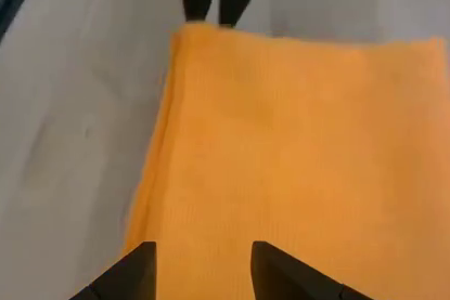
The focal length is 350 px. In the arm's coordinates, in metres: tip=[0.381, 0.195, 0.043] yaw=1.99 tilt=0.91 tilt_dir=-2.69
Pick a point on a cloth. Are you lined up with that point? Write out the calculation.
Cloth: pixel (308, 139)
Going straight down, the gripper lands at: (209, 296)
Offset right in the image ≈ 0.056 m
Offset up in the image ≈ 0.081 m
Image right, in the arm's axes = (cos(yaw), sin(yaw)) = (cos(1.99), sin(1.99)) = (-0.407, 0.913)
Image up, in the arm's axes = (-sin(yaw), cos(yaw)) = (-0.913, -0.407)
Move = offset right × image right + offset up × image up = 0.056 × (-0.407, 0.913) + 0.081 × (-0.913, -0.407) = (-0.097, 0.018) m
Goal = tip + move = (0.381, 0.195) + (-0.097, 0.018) = (0.284, 0.213) m
Distance to move = √((-0.097)² + 0.018²) = 0.099 m
Lined up (within 0.02 m)? 0.099 ≥ 0.02, so no
